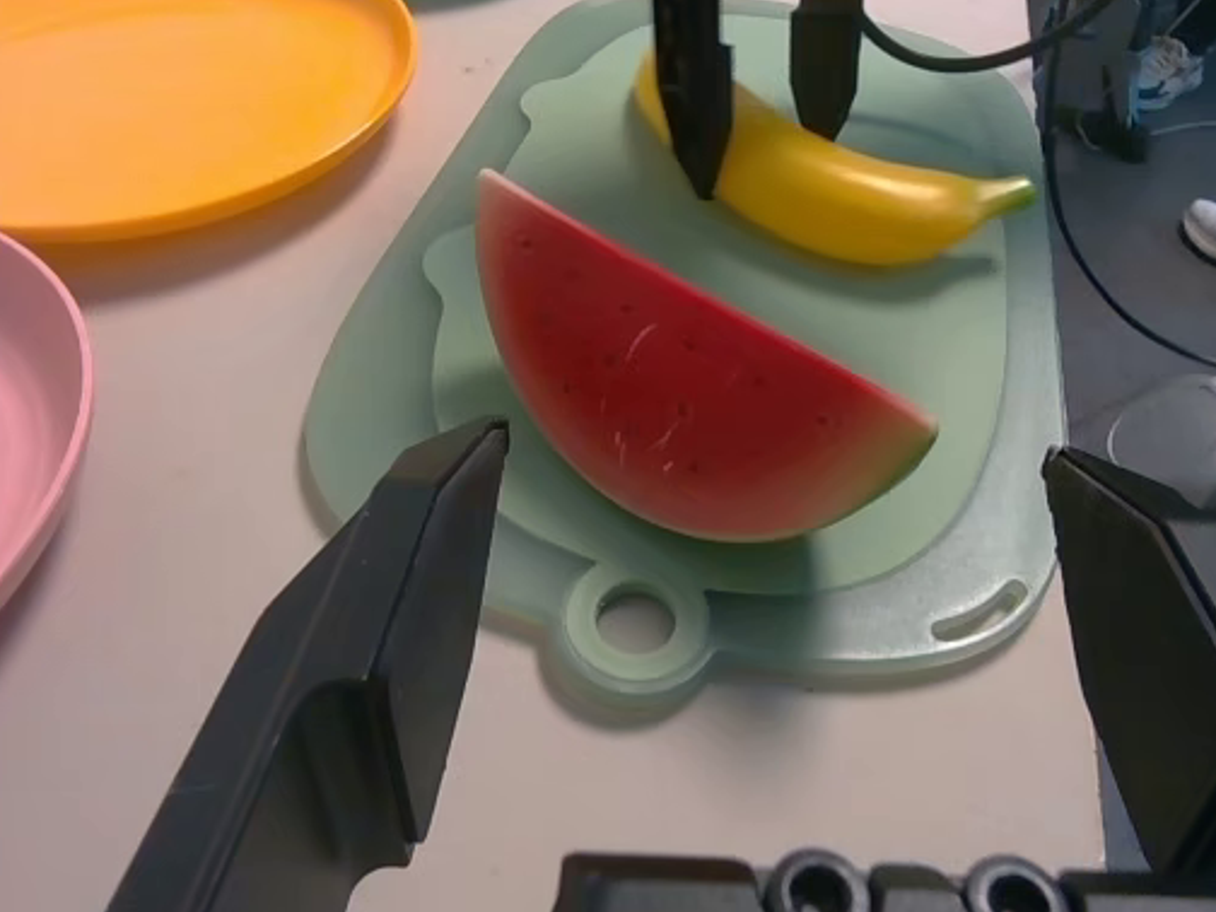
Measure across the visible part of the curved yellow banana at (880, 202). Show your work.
True size ≈ 9.0 cm
Edge pixels: (726, 152), (971, 232)
Size in the image = √((971 − 726)² + (232 − 152)²) = 258 px
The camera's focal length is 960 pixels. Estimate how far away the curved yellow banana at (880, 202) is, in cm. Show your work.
Distance = focal length × true size / size in the image = 960 × 9.0 / 258 = 33.5 cm
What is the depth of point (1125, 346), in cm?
149.4
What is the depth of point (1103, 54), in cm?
173.0
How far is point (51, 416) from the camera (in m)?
0.25
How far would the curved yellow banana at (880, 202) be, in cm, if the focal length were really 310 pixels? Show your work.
Distance = focal length × true size / size in the image = 310 × 9.0 / 258 = 10.8 cm
